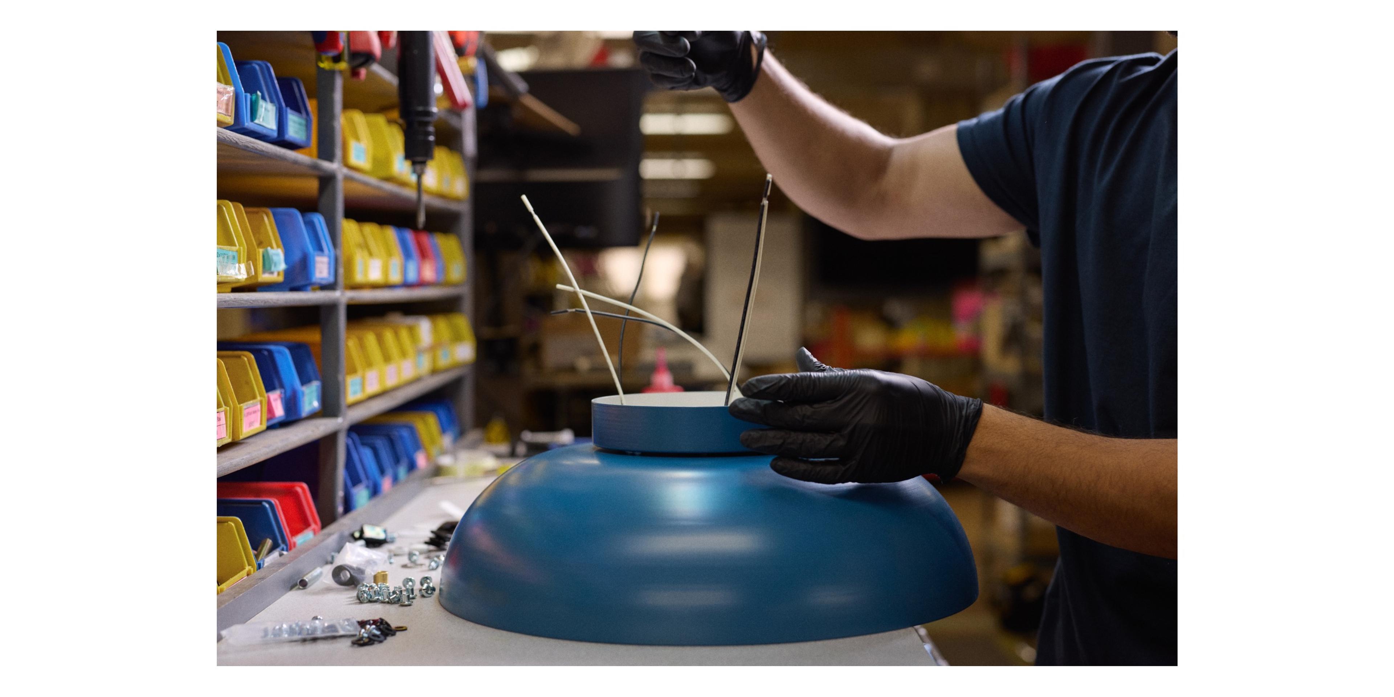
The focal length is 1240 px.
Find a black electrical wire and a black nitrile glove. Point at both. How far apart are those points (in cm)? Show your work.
Black electrical wire: pixel (635, 293), depth ≈ 111.0 cm
Black nitrile glove: pixel (856, 424), depth ≈ 97.4 cm
Difference in the image plane ≈ 21.1 cm
Depth difference = 111.0 − 97.4 = 13.6 cm
Distance = √(difference in the image plane² + depth difference²) = √(21.1² + 13.6²) = 25.1 cm
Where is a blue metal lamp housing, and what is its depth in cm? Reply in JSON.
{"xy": [700, 542], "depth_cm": 92.3}
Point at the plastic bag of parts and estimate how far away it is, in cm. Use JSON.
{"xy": [289, 630], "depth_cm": 98.0}
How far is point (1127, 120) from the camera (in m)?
1.287
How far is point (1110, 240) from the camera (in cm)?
124.8
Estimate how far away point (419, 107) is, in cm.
133.9
